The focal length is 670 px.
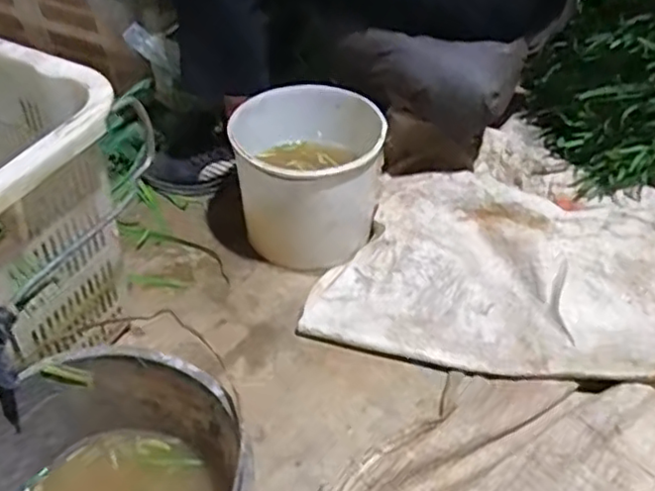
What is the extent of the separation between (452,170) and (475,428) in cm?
44.8

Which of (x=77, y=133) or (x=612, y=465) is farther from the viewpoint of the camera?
(x=612, y=465)

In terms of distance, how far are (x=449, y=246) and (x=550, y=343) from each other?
0.214 m

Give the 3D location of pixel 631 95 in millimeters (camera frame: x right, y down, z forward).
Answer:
(474, -234, 1038)

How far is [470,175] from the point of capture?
107.6 cm

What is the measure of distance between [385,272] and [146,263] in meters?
0.377

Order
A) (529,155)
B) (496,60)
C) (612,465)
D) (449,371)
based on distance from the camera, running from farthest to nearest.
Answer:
(529,155)
(496,60)
(449,371)
(612,465)

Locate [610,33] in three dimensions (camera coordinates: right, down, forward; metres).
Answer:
(0.456, -0.342, 1.073)

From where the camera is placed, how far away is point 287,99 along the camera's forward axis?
3.502ft

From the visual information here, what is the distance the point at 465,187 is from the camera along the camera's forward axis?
1.073 m

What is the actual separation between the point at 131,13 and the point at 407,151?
21.80 inches

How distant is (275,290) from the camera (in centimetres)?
100.0

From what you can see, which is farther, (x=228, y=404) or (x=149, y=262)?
(x=149, y=262)

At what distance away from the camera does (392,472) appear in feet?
2.406

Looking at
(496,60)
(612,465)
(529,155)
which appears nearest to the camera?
(612,465)

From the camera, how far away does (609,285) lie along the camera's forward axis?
3.140ft

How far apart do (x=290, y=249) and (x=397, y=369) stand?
254 millimetres

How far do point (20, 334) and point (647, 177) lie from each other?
98.7cm

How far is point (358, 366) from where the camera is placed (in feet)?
2.941

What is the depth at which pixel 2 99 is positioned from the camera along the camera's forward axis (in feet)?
2.686

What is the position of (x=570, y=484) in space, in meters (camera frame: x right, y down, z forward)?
(0.279, 0.275, 0.765)

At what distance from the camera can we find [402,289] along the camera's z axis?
3.191 feet

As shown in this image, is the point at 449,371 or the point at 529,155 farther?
the point at 529,155
